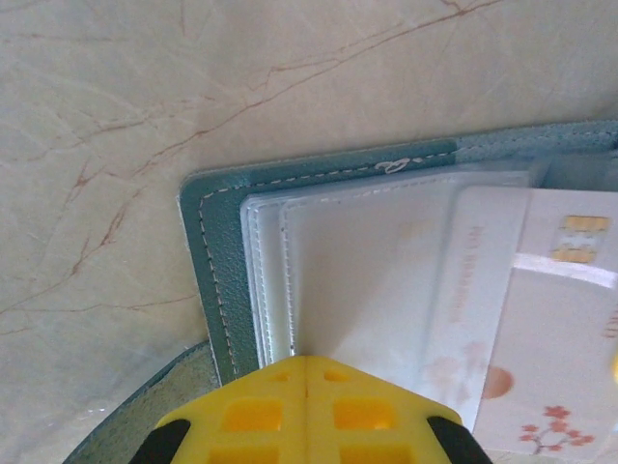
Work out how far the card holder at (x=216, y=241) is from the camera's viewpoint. 8 centimeters
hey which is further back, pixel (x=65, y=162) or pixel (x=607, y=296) pixel (x=607, y=296)
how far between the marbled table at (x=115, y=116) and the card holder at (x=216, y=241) 3 centimeters
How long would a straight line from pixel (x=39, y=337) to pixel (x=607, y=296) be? 13 centimeters
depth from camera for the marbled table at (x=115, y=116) 6 centimeters
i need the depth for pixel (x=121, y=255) 7 centimeters
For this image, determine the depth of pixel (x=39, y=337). 8 centimeters
